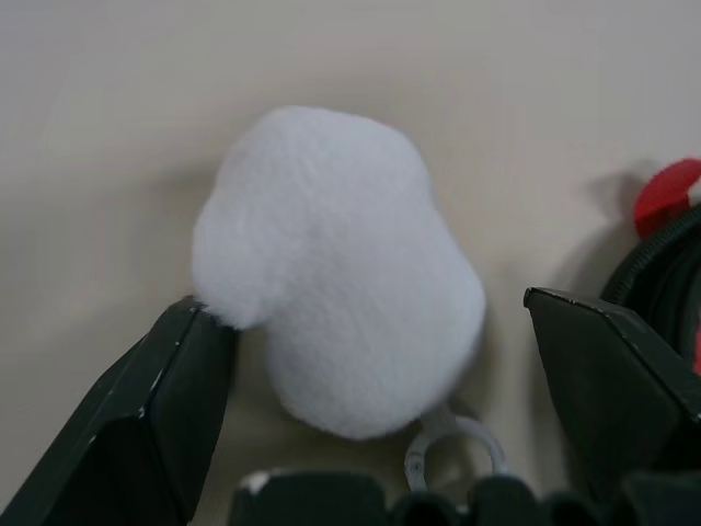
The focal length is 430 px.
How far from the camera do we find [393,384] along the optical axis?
0.263ft

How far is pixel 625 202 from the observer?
13.2 cm

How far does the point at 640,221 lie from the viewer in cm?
12.1

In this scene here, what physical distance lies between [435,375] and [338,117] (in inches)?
2.17

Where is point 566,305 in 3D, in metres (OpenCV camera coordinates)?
(0.044, 0.008, 0.088)

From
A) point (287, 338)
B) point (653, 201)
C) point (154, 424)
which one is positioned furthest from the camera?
point (653, 201)

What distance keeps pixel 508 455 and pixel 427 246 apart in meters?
0.054

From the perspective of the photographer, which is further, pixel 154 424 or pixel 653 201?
pixel 653 201

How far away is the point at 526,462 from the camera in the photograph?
99mm

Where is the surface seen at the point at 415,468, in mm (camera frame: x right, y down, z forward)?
(14, 45, 95)

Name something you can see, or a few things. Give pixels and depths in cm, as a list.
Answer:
- white ball (341, 269): 7.9 cm

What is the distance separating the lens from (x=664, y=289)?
0.339ft

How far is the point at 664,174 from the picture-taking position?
120 mm

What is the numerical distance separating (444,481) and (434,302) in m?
0.044

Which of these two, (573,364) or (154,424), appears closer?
(154,424)

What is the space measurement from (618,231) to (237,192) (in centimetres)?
11.2

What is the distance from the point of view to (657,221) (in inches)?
4.66

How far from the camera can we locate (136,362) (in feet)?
0.216
